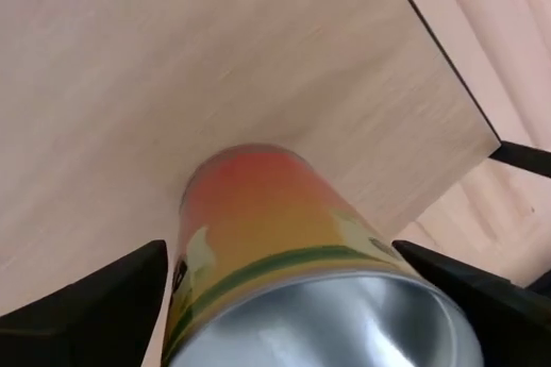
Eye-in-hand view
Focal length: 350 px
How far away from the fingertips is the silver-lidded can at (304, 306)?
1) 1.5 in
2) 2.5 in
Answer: 1) 1.5 in
